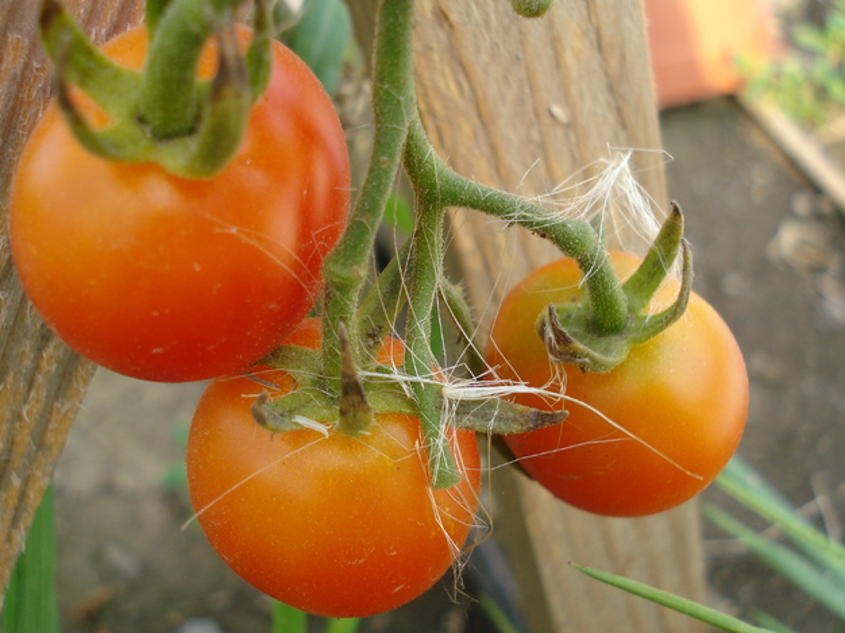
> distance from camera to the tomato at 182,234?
~9.5 centimeters
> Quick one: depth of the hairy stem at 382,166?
~10.6 centimeters
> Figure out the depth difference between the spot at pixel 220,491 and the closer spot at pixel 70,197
~2.0 centimeters
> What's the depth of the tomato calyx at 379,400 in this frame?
~11.4 centimeters
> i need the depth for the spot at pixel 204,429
~11.8 centimeters
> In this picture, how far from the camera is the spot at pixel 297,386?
~11.5 centimeters
